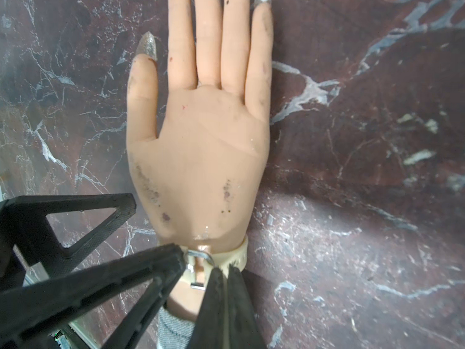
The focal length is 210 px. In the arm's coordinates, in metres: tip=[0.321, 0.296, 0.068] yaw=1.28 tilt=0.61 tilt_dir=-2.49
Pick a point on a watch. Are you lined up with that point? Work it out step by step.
Watch: pixel (236, 254)
Going straight down, the gripper lands at: (265, 228)
Error right in the picture ≈ -0.006 m
Error up in the picture ≈ -0.004 m
Picture right, in the arm's axes = (cos(yaw), sin(yaw)) = (cos(1.28), sin(1.28)) = (0.287, 0.958)
Picture up, in the arm's axes = (-sin(yaw), cos(yaw)) = (-0.958, 0.287)
Move = error right × picture right + error up × picture up = -0.006 × (0.287, 0.958) + (-0.004) × (-0.958, 0.287) = (0.002, -0.007) m
New position = tip + move = (0.321, 0.296) + (0.002, -0.007) = (0.323, 0.289) m
Length of the move = √(0.002² + (-0.007)²) = 0.007 m
Lined up (within 0.02 m)? 0.007 < 0.02, so yes
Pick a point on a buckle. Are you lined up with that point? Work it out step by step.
Buckle: pixel (200, 256)
Going straight down, the gripper lands at: (265, 228)
Error right in the picture ≈ -0.021 m
Error up in the picture ≈ -0.002 m
Picture right, in the arm's axes = (cos(yaw), sin(yaw)) = (cos(1.28), sin(1.28)) = (0.287, 0.958)
Picture up, in the arm's axes = (-sin(yaw), cos(yaw)) = (-0.958, 0.287)
Move = error right × picture right + error up × picture up = -0.021 × (0.287, 0.958) + (-0.002) × (-0.958, 0.287) = (-0.004, -0.021) m
New position = tip + move = (0.321, 0.296) + (-0.004, -0.021) = (0.317, 0.275) m
Length of the move = √((-0.004)² + (-0.021)²) = 0.021 m
Lined up (within 0.02 m)? 0.021 ≥ 0.02, so no
